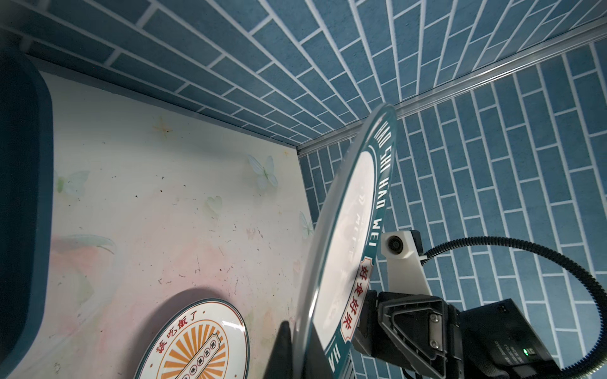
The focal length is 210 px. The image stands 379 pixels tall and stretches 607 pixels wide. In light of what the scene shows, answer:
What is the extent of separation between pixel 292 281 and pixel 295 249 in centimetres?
8.3

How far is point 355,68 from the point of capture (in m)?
0.404

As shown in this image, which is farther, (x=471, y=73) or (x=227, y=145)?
(x=471, y=73)

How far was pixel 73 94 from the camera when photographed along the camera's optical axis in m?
0.248

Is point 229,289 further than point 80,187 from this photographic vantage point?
Yes

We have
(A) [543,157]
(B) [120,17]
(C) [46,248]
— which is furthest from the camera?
(A) [543,157]

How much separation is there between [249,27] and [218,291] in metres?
0.368

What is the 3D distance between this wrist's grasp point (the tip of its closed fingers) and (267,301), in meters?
0.400

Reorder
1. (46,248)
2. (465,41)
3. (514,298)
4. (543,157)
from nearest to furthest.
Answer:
(46,248)
(465,41)
(543,157)
(514,298)

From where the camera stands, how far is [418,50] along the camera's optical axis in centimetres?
39.7

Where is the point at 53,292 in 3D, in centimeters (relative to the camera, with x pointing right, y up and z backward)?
(-23.5, -7.6, -20.5)

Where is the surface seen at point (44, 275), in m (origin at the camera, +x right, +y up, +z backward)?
(-0.185, -0.046, -0.156)

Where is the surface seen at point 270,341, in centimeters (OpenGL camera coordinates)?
(-5.1, -26.5, -45.0)

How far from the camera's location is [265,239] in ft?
1.638

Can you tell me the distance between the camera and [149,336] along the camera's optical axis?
0.267m

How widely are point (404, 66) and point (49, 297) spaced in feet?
2.065

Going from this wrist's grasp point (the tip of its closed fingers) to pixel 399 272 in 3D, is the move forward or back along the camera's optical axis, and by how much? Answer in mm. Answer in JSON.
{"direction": "forward", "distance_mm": 137}

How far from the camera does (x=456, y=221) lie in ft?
1.962

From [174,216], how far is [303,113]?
376 millimetres

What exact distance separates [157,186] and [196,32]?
19.6cm

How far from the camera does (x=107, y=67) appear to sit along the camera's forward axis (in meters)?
0.274

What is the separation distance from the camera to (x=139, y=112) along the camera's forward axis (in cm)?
30.8

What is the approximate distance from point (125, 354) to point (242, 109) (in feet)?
1.364

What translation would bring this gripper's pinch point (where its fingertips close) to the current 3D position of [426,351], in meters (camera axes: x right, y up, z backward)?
(0.106, -0.057, -0.075)

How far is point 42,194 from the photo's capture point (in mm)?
163

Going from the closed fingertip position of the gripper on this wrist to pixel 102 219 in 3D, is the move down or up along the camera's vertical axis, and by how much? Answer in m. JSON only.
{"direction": "up", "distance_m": 0.038}

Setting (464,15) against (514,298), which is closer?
(464,15)
